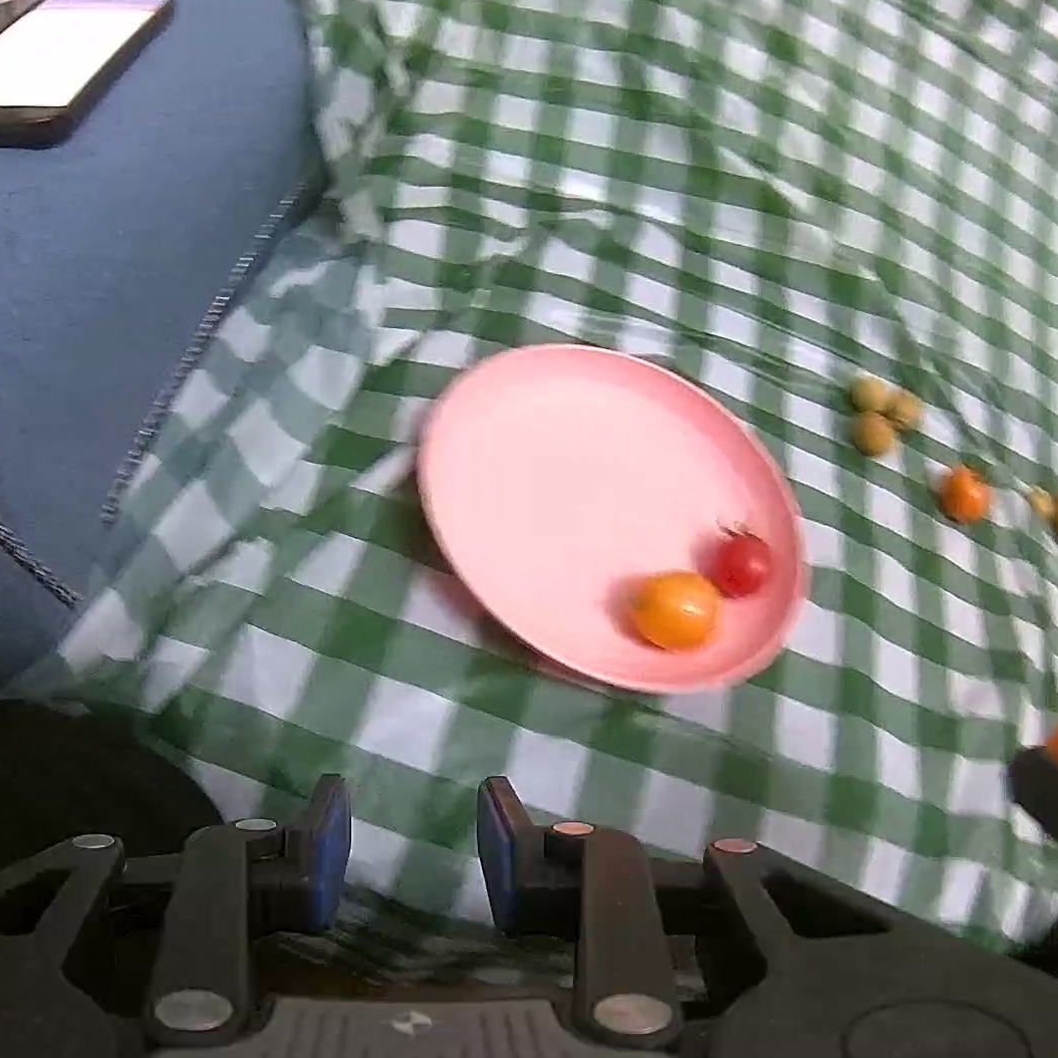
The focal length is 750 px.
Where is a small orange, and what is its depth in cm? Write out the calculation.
Position in the image: (674, 605)
Edges: (668, 650), (681, 570)
Size in the image = √((681 - 668)² + (650 - 570)²) = 81 px
True size ≈ 3.5 cm
Distance from the camera = focal length × true size / size in the image = 750 × 3.5 / 81 = 32.4 cm
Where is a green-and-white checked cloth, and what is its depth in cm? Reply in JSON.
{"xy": [768, 170], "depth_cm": 46.4}
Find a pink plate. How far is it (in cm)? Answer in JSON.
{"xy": [578, 474], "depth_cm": 36.0}
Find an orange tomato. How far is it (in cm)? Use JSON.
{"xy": [964, 492], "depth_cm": 38.8}
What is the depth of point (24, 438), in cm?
20.7
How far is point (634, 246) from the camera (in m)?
0.468
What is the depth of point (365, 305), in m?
0.366
